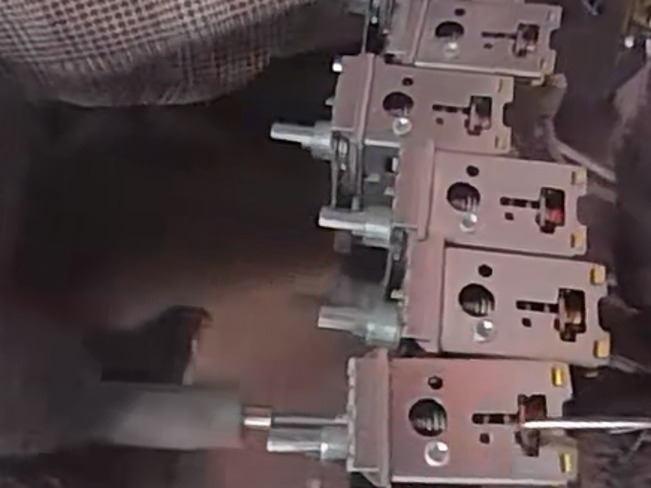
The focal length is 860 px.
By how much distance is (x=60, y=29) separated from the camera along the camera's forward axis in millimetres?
193

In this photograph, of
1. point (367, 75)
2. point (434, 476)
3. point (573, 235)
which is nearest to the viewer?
point (434, 476)

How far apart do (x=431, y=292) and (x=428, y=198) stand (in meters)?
0.022

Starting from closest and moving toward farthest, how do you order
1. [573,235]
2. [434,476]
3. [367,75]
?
[434,476] → [573,235] → [367,75]

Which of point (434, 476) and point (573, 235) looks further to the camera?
point (573, 235)

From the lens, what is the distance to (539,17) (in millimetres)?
201

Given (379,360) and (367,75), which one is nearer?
(379,360)

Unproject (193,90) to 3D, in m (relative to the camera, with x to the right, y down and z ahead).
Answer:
(-0.041, -0.047, 0.263)

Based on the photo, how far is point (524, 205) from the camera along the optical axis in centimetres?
17.4

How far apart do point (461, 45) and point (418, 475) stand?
102 mm

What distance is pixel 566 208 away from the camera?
0.173 meters

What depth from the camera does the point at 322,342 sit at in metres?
0.279

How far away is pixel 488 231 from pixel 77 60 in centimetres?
10.5

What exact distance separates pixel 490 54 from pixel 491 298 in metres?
0.064

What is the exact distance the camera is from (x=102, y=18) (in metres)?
0.193

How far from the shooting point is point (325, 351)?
10.98 inches

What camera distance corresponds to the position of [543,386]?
15.0cm

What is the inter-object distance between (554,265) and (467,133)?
0.036 metres

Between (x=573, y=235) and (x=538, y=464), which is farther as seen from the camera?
(x=573, y=235)

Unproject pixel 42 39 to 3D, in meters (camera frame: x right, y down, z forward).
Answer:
(-0.065, -0.047, 0.195)

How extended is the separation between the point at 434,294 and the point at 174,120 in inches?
5.78

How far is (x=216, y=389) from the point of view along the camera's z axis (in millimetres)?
150

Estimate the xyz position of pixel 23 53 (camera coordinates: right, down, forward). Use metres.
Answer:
(-0.071, -0.045, 0.200)
